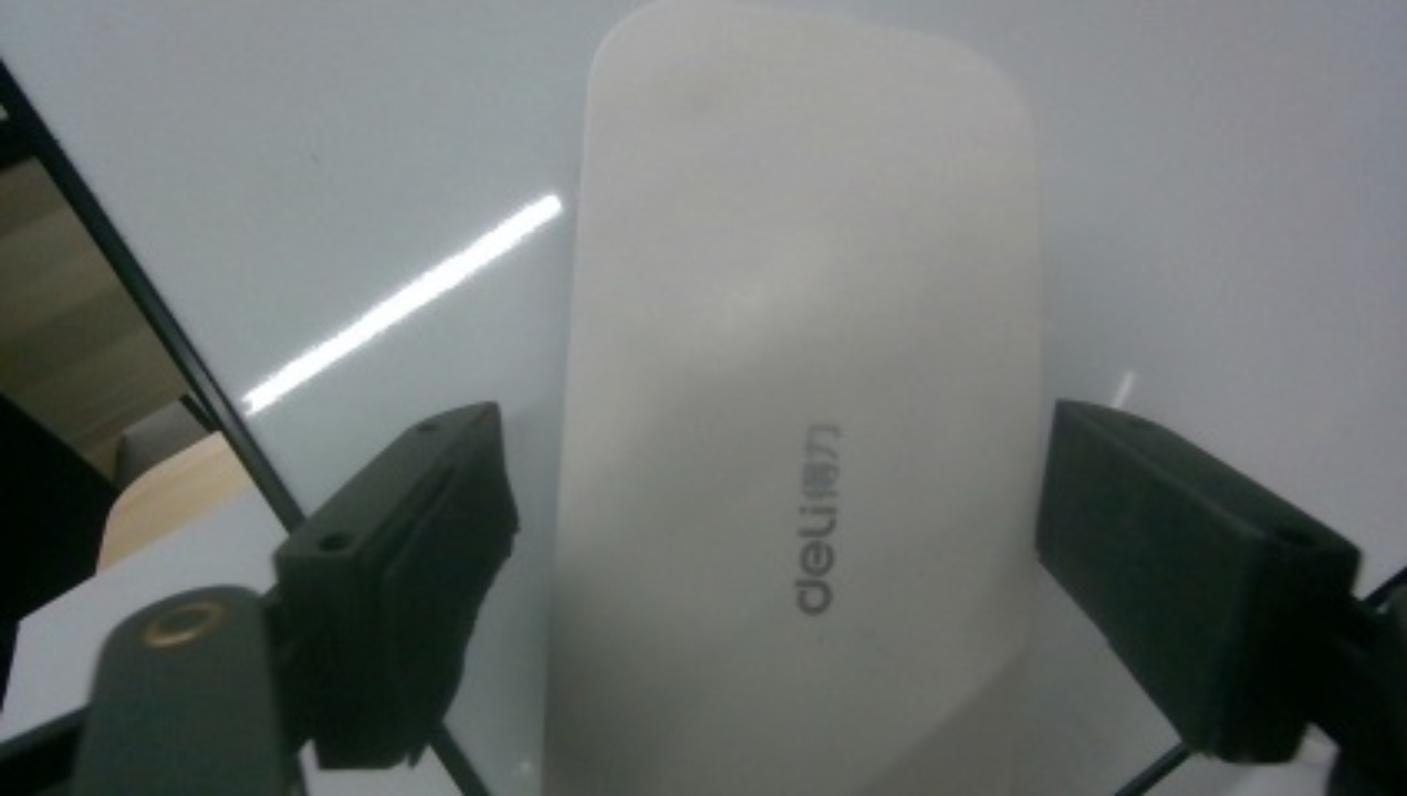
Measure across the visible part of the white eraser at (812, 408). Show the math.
Actual span ≈ 6.1 cm
Edges: (569, 394), (1042, 422)
Span in pixels = √((1042 − 569)² + (422 − 394)²) = 474 px
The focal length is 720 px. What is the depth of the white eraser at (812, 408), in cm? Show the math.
Depth = focal length × actual span / span in pixels = 720 × 6.1 / 474 = 9.3 cm
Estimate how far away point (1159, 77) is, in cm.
13.0
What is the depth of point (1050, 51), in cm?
12.7
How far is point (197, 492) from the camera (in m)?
0.356
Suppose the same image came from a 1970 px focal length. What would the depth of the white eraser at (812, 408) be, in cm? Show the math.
Depth = focal length × actual span / span in pixels = 1970 × 6.1 / 474 = 25.4 cm
